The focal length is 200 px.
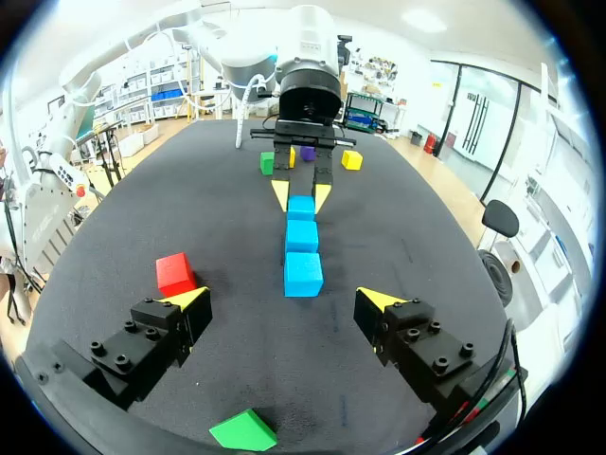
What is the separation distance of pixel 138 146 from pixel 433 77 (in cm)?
613.3

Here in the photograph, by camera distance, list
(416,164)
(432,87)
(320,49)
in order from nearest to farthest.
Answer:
(320,49)
(416,164)
(432,87)

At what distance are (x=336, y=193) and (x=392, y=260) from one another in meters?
0.140

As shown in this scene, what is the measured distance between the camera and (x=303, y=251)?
19.3cm

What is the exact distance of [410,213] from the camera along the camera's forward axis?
0.295 meters

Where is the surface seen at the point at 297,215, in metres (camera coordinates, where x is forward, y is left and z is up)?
(0.225, -0.009, 0.006)

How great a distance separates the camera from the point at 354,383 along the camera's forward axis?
4.46 inches

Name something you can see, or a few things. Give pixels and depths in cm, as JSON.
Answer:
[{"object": "purple cube", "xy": [308, 153], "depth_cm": 38.2}]

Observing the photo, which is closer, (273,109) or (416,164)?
(416,164)

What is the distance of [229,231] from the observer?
226mm

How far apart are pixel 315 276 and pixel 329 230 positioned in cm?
9.6

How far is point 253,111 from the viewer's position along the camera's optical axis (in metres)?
3.598

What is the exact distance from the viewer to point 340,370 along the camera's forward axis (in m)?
0.123

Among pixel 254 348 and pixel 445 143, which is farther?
pixel 445 143

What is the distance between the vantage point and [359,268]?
0.672ft

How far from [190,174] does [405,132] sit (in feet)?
17.004

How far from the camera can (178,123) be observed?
319.8cm

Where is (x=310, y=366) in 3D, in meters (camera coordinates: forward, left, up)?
(0.125, -0.016, -0.113)
